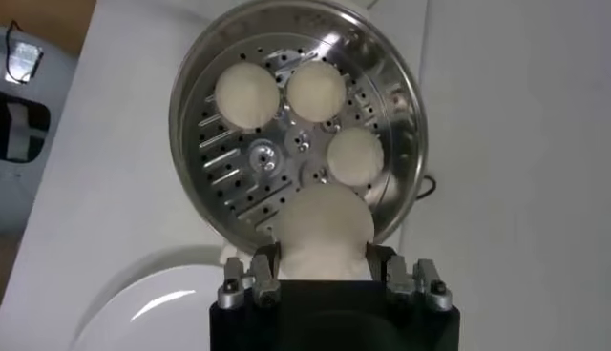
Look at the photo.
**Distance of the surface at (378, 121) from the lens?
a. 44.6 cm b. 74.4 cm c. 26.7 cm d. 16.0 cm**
a

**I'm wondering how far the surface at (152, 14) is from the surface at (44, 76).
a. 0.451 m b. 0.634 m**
b

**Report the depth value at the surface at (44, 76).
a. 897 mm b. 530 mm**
a

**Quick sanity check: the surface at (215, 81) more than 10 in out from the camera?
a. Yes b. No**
a

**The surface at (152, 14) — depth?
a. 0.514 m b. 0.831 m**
a

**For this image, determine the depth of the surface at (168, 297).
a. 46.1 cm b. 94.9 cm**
a

